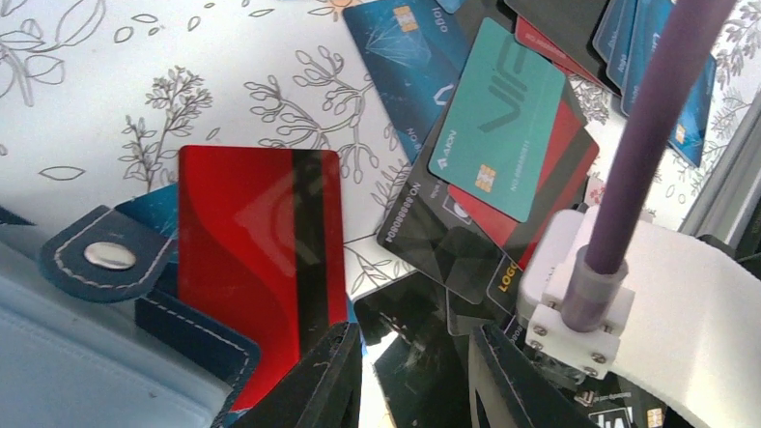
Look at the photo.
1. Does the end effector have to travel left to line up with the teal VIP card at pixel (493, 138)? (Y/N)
N
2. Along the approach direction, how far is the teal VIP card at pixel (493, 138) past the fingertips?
0.112 m
